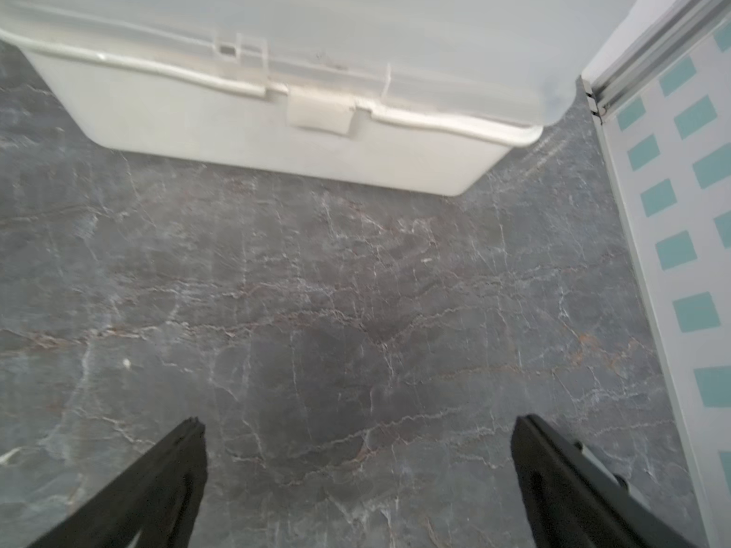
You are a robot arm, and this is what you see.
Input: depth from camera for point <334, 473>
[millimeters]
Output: The depth is 208 millimeters.
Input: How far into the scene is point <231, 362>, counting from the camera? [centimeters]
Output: About 19.7 centimeters from the camera.
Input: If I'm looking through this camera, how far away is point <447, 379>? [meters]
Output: 0.243 meters or so.
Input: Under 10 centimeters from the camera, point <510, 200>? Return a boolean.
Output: False
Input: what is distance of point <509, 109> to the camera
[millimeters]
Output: That's 149 millimeters.
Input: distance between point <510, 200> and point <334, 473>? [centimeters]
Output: Approximately 26.9 centimeters.
